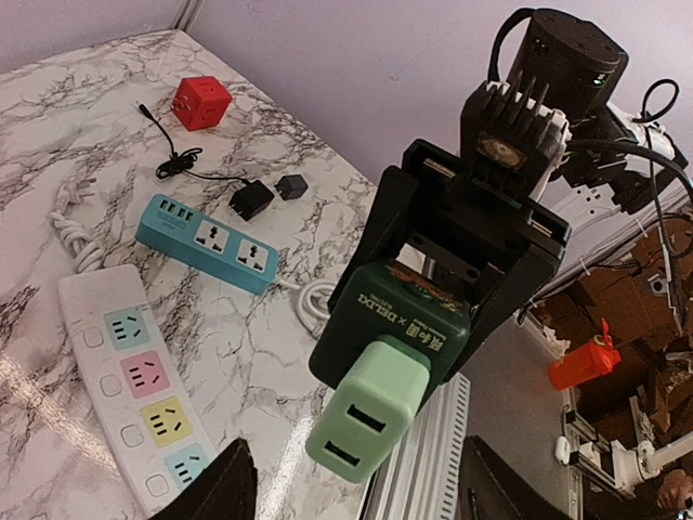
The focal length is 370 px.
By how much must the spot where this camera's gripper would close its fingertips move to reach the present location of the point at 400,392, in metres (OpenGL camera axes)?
(0.013, 0.014, -0.015)

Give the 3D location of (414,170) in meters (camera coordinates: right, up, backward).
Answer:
(0.033, 0.053, -0.195)

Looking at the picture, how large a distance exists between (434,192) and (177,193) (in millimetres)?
337

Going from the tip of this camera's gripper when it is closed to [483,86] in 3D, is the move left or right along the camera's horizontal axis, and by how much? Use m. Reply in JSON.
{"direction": "right", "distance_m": 0.044}

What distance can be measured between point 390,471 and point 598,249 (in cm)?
65.1

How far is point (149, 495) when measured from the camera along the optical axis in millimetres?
202

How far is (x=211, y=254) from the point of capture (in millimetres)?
356

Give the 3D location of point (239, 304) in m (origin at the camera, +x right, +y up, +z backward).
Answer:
(-0.123, -0.041, -0.382)

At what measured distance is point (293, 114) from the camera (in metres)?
0.700

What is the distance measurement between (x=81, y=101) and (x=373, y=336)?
506 millimetres

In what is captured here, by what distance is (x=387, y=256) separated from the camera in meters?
0.195

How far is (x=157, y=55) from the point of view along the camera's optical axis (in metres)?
0.514

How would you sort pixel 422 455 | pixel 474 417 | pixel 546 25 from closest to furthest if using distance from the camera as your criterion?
1. pixel 546 25
2. pixel 422 455
3. pixel 474 417

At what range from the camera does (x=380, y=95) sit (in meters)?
0.638

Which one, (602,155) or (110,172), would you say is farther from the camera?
(110,172)

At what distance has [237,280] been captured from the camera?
384 millimetres

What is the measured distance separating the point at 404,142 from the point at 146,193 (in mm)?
481

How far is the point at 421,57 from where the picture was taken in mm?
575

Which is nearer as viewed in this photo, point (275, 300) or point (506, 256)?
point (506, 256)

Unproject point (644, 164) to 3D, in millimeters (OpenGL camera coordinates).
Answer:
(337, 119, -319)

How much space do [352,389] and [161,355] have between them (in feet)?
0.757

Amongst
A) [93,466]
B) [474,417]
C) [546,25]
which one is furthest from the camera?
[474,417]

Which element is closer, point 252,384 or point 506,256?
point 506,256

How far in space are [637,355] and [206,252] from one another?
3.033 metres

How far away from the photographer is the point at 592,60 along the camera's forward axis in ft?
0.468

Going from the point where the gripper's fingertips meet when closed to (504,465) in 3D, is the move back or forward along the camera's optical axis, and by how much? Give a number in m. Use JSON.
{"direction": "back", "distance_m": 0.019}

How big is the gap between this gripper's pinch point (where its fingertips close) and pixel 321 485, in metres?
0.283
